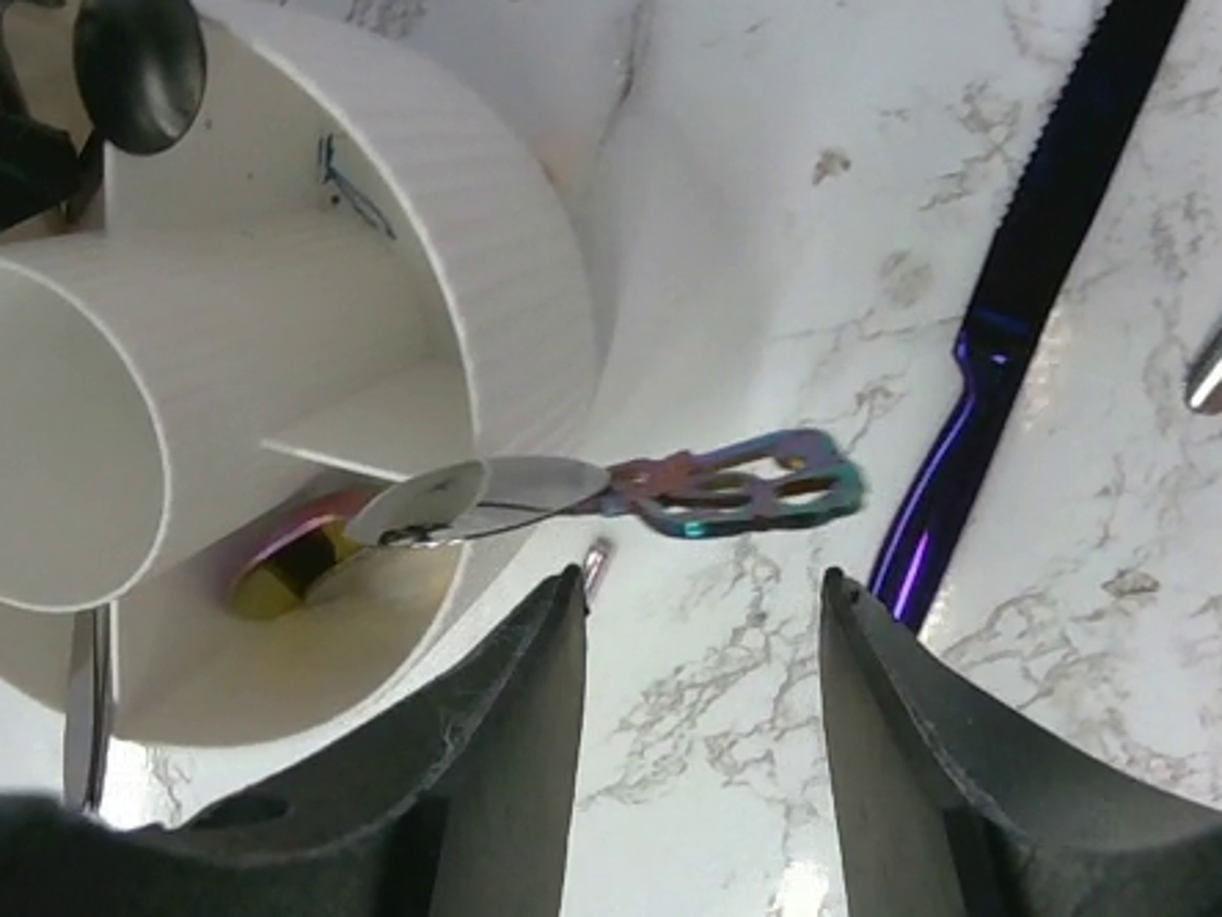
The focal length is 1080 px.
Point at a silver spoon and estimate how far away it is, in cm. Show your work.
Position in the image: (141, 61)
Opposite edges: (79, 89), (203, 93)
Span in pixels = √((203 − 79)² + (93 − 89)²) = 124 px
Real span ≈ 2.0 cm
Depth = focal length × real span ÷ span in pixels = 1080 × 2.0 ÷ 124 = 17.4 cm
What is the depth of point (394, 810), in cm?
7.4
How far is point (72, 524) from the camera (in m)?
0.195
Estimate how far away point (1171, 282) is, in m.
0.246
